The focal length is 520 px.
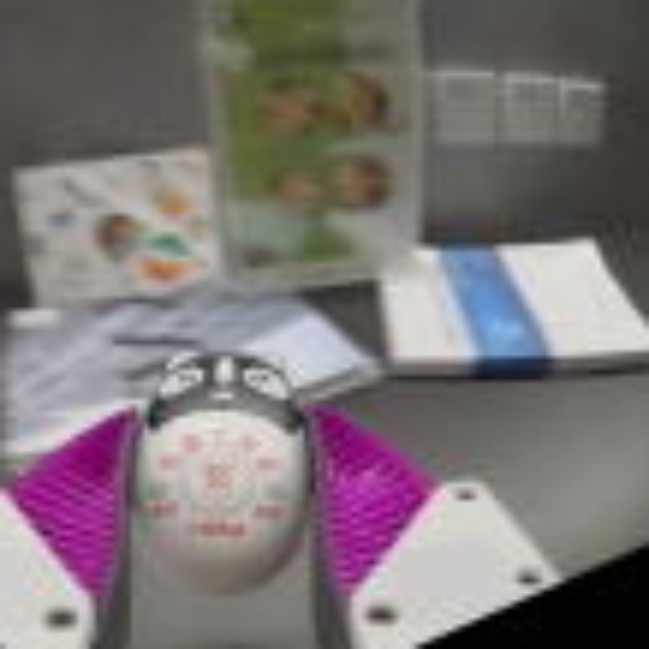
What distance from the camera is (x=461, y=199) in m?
0.658

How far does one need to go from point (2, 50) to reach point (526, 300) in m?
0.632

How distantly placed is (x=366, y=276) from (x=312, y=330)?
0.119 m

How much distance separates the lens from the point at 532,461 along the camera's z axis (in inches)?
14.88

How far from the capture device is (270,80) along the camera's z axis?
45.2 cm

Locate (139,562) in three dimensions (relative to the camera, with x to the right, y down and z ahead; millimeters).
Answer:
(-104, 155, 288)

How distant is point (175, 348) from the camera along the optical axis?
46.3cm

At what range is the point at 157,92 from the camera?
497mm

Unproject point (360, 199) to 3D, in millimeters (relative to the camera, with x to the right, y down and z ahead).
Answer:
(40, -129, 539)

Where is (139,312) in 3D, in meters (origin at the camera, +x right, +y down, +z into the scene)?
(-0.185, -0.009, 0.507)

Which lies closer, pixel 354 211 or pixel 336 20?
pixel 336 20

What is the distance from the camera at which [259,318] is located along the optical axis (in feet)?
1.684

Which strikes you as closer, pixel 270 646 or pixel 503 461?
pixel 270 646

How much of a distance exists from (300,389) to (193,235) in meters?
0.244

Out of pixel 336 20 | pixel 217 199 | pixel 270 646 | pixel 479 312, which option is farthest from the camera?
pixel 217 199

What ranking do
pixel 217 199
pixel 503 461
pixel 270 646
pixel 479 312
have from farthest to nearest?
pixel 217 199 → pixel 479 312 → pixel 503 461 → pixel 270 646

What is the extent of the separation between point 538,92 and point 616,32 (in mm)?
195

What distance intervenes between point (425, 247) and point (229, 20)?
37.9 cm

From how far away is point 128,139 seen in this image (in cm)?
51.7

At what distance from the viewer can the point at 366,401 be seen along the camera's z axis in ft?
1.444

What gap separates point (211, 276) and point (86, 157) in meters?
0.198

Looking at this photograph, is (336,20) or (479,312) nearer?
(336,20)

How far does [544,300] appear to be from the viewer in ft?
1.752
